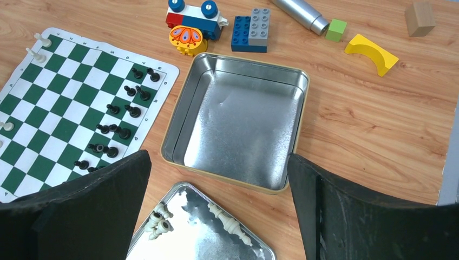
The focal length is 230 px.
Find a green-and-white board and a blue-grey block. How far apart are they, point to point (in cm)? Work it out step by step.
Green-and-white board: pixel (58, 92), depth: about 44.6 cm
Blue-grey block: pixel (258, 30), depth: about 38.9 cm
Offset across the image: about 39.3 cm
Depth offset = 44.6 - 38.9 = 5.7 cm
Straight-line distance = sqrt(offset across the image^2 + depth offset^2) = sqrt(39.3^2 + 5.7^2) = 39.7 cm
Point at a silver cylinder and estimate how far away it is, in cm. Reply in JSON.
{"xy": [300, 10], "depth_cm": 40.6}
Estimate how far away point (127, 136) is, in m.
0.40
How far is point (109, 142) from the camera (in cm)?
40.0
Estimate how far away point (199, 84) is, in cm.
40.3
